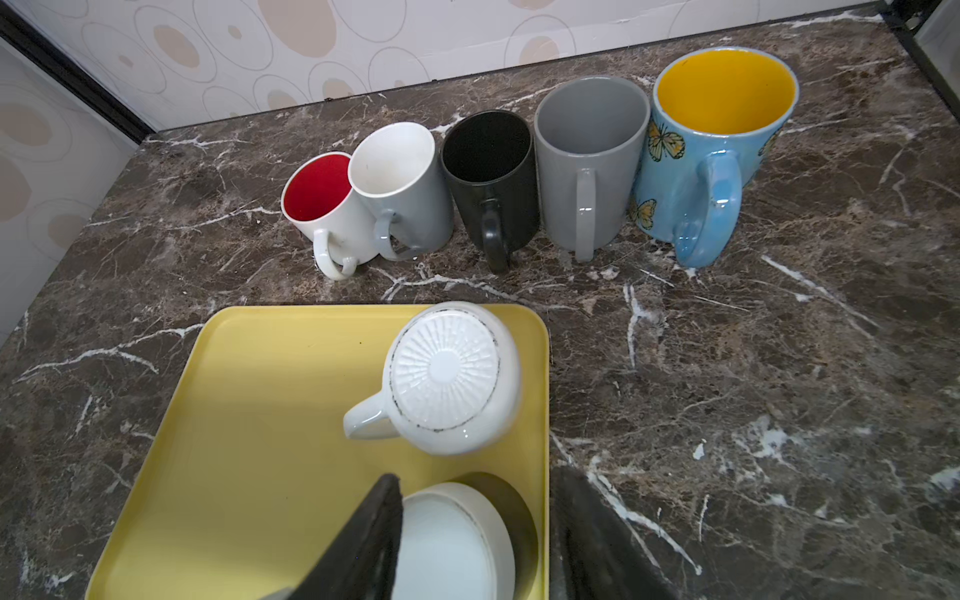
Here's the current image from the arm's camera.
- If the arms must not cross, with one working from the image's left and the other from its right, which object goes to the left arm, the white mug at (321,219) or the plain grey mug at (591,117)?
a: the plain grey mug b: the white mug
- b
- After a left-right flip of the picture, where would the blue butterfly mug at (725,92) sit relative to the white mug at (321,219): left or right?
a: right b: left
- b
- Which side of the blue butterfly mug at (725,92) is the midpoint between the black mug at (488,159) and the blue butterfly mug at (725,92), right or left?
a: right b: left
- b
- Which gripper side, right or left, should face the plain grey mug at (591,117) for a sideways push, as the camera sees it?
a: left b: right
- b
